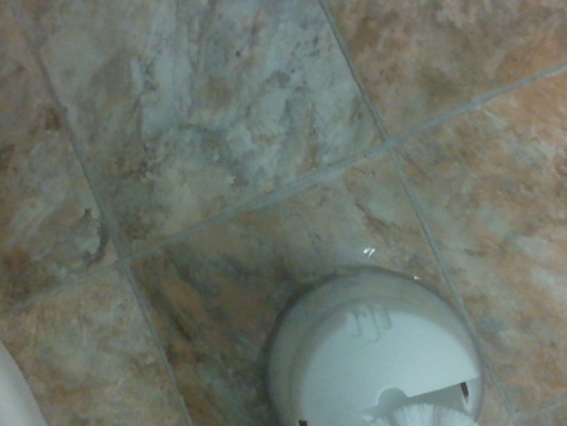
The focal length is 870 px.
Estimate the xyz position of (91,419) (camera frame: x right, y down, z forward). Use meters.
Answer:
(-0.127, 0.137, 0.582)

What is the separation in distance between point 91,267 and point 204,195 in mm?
90

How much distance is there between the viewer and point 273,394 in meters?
0.567

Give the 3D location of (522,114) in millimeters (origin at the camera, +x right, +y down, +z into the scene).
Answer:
(159, -65, 584)

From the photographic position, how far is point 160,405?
1.903 feet

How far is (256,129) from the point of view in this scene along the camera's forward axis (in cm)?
59.5

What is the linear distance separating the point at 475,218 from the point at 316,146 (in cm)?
11.6

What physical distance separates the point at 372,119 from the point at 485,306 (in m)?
0.145

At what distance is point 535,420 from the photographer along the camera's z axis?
564mm

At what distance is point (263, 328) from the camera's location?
0.581 meters

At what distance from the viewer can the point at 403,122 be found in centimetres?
58.9

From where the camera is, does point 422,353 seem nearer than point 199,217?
Yes

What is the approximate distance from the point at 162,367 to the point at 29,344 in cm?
9.1

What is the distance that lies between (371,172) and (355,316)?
7.17 inches

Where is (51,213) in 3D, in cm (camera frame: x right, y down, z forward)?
(-15.8, 0.0, 59.7)

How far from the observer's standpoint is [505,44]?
589 mm

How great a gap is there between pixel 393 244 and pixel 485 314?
0.075 meters

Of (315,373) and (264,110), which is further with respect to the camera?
(264,110)

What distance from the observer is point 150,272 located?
0.590m

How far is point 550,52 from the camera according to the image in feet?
1.927
